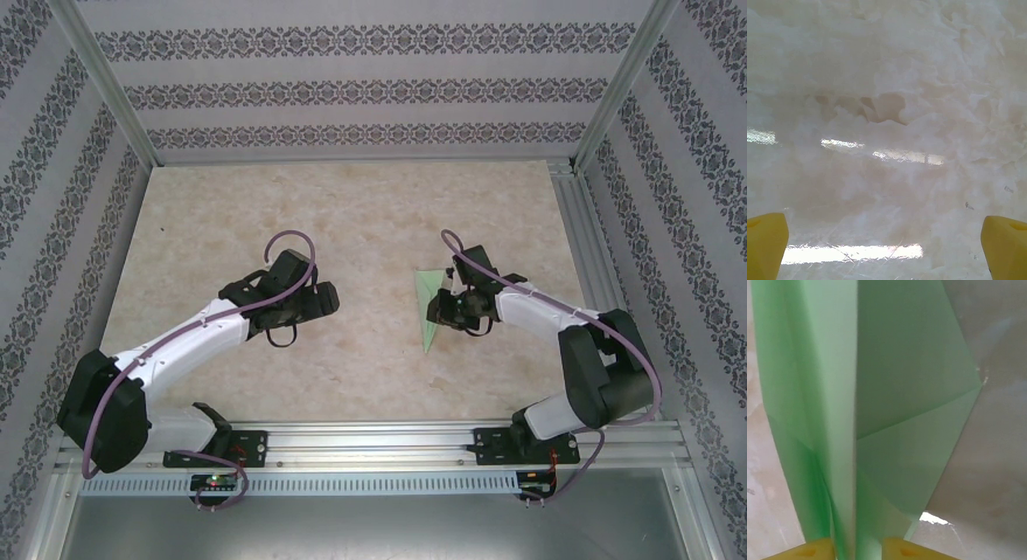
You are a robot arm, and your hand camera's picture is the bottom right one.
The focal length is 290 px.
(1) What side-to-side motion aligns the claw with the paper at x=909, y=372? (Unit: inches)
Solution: Right by 0.6 inches.
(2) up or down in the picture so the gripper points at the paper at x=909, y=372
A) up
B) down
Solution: A) up
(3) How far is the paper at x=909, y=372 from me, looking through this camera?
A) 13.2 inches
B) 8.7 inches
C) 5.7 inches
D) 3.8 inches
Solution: D) 3.8 inches
